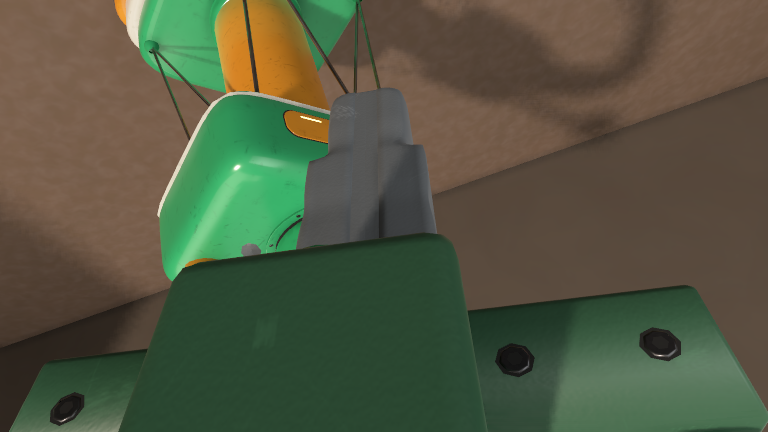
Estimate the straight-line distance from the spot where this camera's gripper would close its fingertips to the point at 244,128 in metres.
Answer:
0.497

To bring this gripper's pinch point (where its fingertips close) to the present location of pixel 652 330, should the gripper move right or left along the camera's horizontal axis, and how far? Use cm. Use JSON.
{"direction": "right", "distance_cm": 3.6}

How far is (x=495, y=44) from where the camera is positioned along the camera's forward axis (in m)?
1.747

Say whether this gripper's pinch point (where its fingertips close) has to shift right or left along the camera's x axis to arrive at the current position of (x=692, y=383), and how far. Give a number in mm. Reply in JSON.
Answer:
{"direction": "right", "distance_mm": 38}

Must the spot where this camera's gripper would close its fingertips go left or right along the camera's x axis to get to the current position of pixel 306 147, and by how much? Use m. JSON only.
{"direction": "left", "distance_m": 0.091}

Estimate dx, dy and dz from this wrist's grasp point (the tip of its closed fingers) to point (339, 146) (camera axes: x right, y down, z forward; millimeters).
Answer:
(-8, 8, -28)

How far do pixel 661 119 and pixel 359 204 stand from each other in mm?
2599

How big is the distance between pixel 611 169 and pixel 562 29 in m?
0.757

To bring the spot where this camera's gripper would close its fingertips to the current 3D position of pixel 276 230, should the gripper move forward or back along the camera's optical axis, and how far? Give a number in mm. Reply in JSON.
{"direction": "forward", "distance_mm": 539}

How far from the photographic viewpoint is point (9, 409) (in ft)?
7.283

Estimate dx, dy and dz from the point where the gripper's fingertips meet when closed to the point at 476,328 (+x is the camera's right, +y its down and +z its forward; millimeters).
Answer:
(15, 40, -84)

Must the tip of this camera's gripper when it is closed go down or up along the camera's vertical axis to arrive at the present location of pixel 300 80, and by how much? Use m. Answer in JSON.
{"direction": "up", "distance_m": 0.200}

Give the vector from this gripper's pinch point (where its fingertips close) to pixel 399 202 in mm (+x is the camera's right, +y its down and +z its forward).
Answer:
(6, 22, -47)

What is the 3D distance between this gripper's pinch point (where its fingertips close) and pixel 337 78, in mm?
702

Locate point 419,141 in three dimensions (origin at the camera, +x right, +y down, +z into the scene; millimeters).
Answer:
(135, -283, 2043)

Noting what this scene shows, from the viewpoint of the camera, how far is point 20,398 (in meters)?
2.236

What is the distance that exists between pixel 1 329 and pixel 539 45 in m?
2.424

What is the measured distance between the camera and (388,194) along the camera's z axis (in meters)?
0.111

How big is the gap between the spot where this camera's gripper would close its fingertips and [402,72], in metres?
1.634

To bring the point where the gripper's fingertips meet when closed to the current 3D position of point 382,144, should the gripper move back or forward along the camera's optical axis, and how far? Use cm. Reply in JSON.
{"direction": "back", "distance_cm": 3.1}
